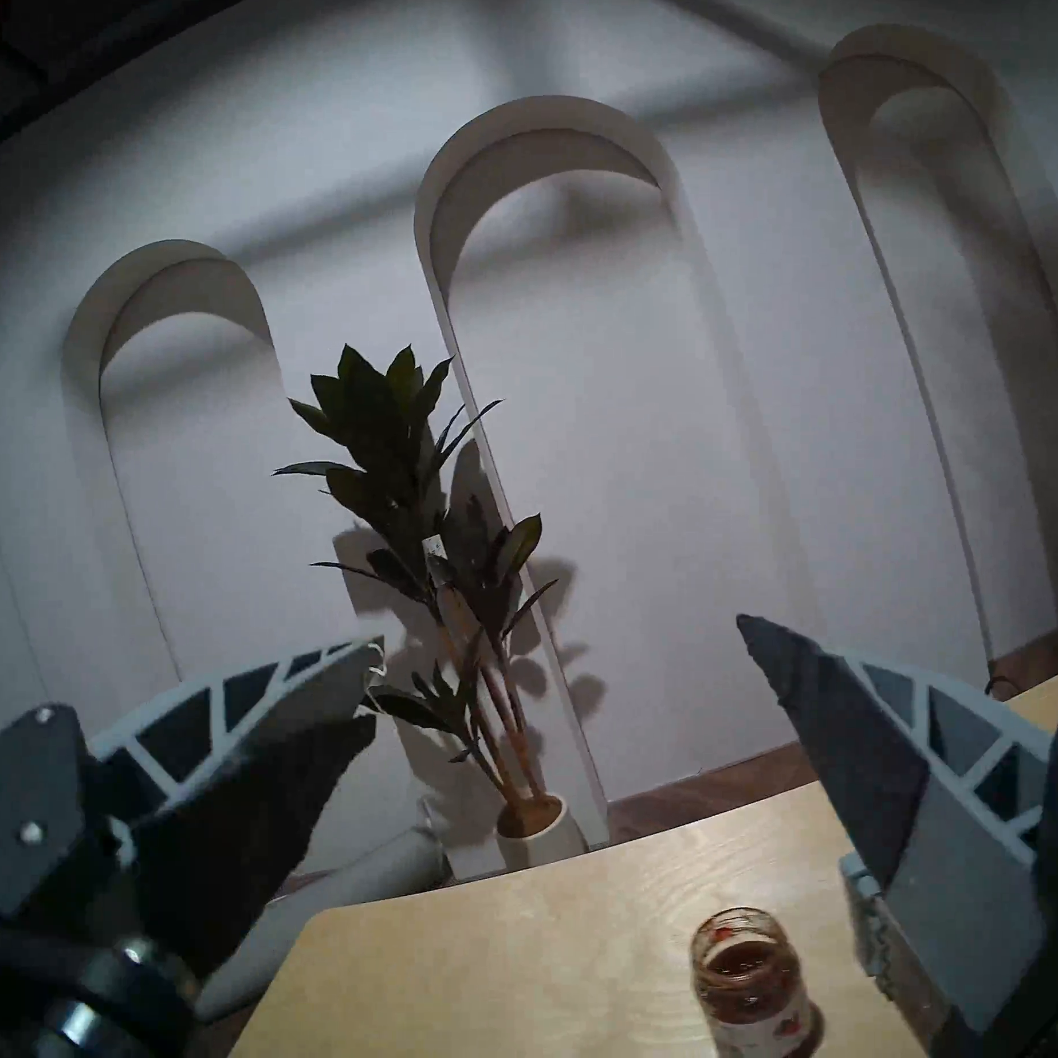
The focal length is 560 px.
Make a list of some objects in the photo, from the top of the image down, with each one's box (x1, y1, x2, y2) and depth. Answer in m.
1. green potted plant: [276, 345, 586, 868], 1.472 m
2. glass jar: [691, 907, 819, 1058], 0.229 m

